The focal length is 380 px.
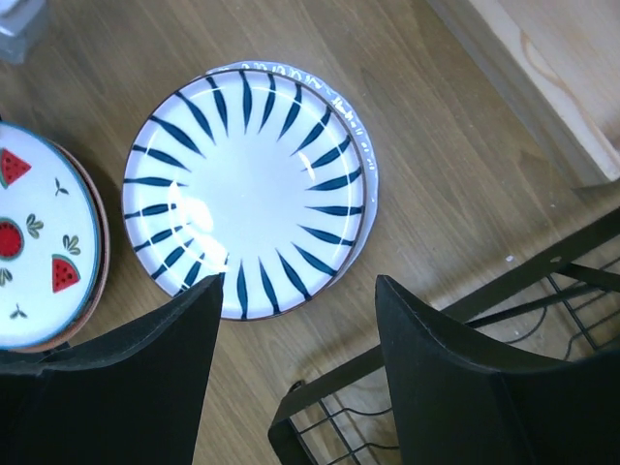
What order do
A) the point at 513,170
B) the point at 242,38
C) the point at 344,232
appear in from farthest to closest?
the point at 242,38 → the point at 513,170 → the point at 344,232

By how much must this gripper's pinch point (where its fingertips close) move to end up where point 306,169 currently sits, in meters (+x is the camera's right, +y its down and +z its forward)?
(0.001, -0.073, 0.160)

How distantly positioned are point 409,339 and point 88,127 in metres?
0.400

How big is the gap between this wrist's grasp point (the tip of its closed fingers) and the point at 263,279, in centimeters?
16.8

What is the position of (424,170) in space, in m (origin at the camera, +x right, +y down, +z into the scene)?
(0.099, -0.057, 0.335)

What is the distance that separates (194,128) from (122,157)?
10.7 cm

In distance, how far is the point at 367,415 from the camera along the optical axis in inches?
13.49

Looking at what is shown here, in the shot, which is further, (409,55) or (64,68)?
(64,68)

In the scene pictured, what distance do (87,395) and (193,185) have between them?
0.906 ft

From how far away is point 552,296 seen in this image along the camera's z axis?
1.029 ft

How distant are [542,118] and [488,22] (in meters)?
0.083

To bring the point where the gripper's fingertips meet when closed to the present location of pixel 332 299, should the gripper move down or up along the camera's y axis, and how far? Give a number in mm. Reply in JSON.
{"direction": "down", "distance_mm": 40}

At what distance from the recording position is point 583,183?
0.299m

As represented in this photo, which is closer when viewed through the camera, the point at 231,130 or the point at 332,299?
the point at 231,130

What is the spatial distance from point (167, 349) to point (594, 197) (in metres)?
0.357

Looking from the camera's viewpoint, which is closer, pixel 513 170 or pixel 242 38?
pixel 513 170

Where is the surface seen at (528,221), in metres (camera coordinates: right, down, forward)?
(0.185, -0.011, 0.324)

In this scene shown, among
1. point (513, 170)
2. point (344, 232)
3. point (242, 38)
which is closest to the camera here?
point (344, 232)

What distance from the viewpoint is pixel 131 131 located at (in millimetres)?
373

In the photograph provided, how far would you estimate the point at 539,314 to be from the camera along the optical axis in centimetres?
32.1

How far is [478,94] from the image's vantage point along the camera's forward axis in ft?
1.074

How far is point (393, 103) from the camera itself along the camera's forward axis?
33.7cm

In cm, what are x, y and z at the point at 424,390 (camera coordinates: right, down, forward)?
(2.5, 3.5, 8.5)

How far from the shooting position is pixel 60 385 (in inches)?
2.15

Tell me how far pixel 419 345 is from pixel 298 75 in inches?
10.44

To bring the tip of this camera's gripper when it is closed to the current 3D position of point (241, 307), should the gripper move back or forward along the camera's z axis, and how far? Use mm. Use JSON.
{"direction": "forward", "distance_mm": 162}

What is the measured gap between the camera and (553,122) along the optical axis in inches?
11.15
